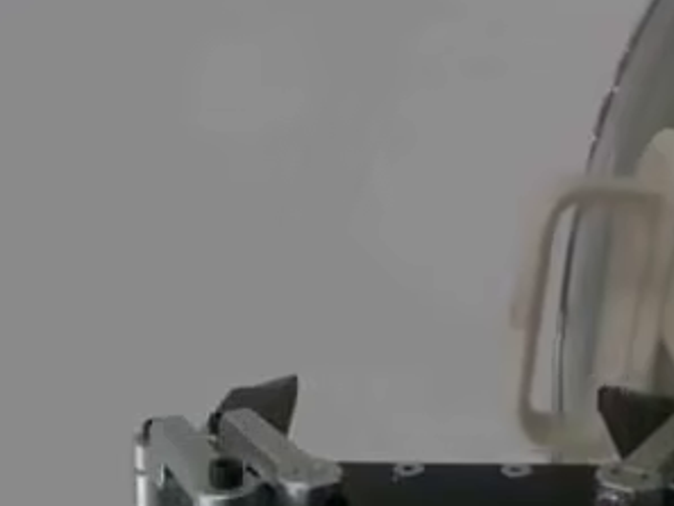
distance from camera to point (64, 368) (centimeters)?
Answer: Around 57.5cm.
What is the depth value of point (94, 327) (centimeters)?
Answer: Estimated at 56.6cm.
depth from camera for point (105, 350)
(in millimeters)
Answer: About 570mm from the camera.
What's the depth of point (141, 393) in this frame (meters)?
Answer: It's about 0.576m away.
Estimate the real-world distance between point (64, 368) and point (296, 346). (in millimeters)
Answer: ~172mm
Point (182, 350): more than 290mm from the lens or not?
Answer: Yep
